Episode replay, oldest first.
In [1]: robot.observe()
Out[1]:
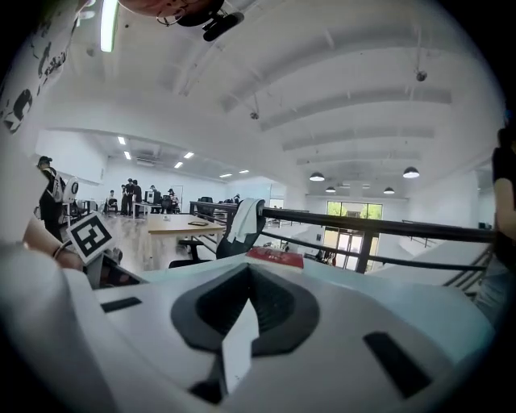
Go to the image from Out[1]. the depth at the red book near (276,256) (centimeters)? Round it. The camera is 56 cm from the red book near (276,256).
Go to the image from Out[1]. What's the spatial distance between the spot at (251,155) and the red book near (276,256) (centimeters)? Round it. roughly 368 cm
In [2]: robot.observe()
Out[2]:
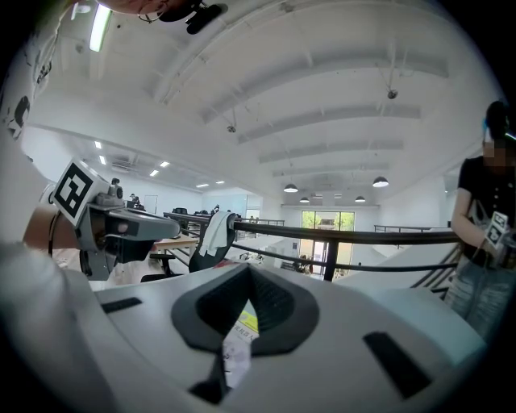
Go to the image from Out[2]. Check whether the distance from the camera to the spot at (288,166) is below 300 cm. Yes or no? no
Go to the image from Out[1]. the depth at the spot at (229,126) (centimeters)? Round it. Somewhere near 310 cm.
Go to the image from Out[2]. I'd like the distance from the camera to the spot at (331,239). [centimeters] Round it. That's 70 cm.
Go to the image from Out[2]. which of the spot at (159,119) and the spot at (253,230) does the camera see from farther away My answer is the spot at (159,119).
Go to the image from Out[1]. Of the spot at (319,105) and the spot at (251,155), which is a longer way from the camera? The spot at (251,155) is further away.
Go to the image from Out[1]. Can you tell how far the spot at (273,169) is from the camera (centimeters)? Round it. I'd estimate 445 cm.
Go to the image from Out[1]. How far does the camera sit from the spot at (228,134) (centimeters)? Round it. Approximately 313 cm.
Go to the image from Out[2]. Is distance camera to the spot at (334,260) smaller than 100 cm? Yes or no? yes
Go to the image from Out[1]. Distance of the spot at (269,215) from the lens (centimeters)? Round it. Around 105 cm.
